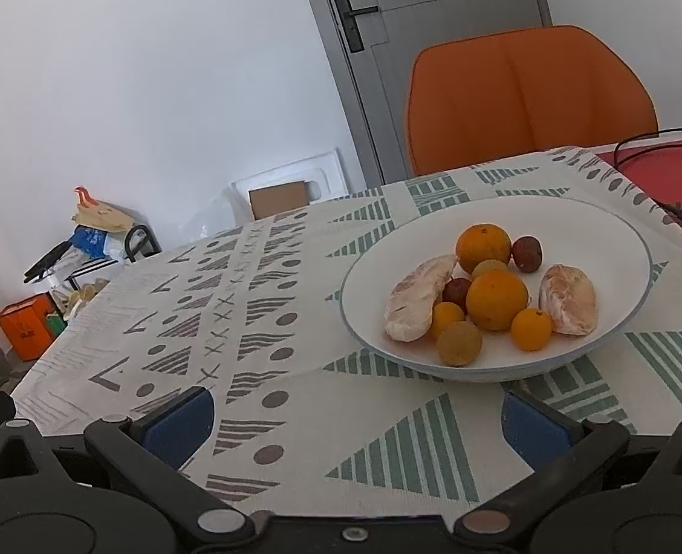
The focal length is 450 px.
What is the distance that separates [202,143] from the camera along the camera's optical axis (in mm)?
1771

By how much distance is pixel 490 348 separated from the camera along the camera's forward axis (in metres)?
0.26

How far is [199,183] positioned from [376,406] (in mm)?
1783

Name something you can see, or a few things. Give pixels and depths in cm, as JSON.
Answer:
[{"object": "white plate", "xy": [609, 235], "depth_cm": 27.6}]

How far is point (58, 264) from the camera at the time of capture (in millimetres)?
1851

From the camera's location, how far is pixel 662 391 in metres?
0.19

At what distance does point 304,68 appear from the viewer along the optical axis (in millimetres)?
1609

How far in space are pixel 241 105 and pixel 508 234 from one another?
1.59 m

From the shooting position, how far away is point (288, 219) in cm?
58.5

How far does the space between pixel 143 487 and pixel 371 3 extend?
69.16 inches

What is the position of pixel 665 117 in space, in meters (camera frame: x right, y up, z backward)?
(0.855, 0.431, -0.916)

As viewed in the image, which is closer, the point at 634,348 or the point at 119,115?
the point at 634,348

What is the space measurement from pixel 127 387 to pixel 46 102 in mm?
1985

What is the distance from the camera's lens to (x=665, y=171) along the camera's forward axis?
0.41 m

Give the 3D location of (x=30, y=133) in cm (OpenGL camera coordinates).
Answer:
(-151.0, 69.7, -173.5)

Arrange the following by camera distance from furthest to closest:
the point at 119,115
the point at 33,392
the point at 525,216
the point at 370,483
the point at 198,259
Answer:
the point at 119,115 → the point at 198,259 → the point at 33,392 → the point at 525,216 → the point at 370,483

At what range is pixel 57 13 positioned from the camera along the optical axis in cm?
146.4

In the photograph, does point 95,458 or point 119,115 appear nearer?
point 95,458
